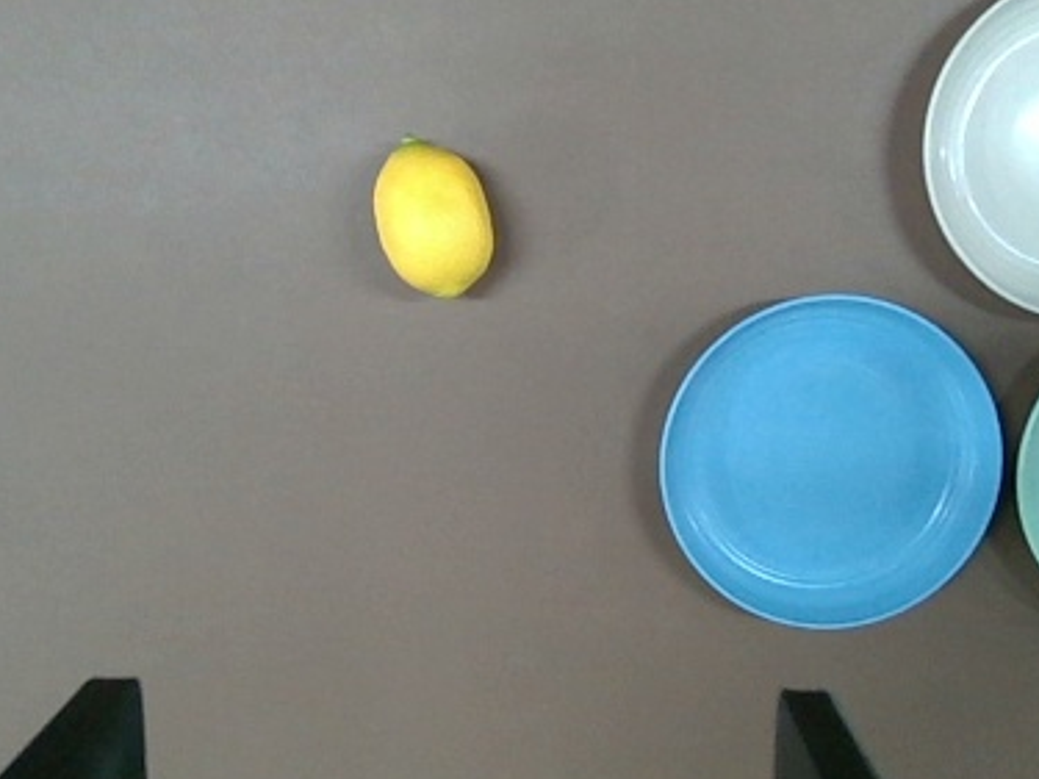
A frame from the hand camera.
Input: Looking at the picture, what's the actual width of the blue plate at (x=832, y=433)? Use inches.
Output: Maybe 7.7 inches.
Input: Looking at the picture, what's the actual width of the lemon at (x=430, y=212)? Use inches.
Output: Maybe 2.4 inches.
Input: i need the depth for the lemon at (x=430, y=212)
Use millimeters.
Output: It's 574 millimeters away.
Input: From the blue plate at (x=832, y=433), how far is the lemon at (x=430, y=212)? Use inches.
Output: Just about 10.7 inches.
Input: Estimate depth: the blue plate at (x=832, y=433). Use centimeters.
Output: Its depth is about 63.7 centimeters.
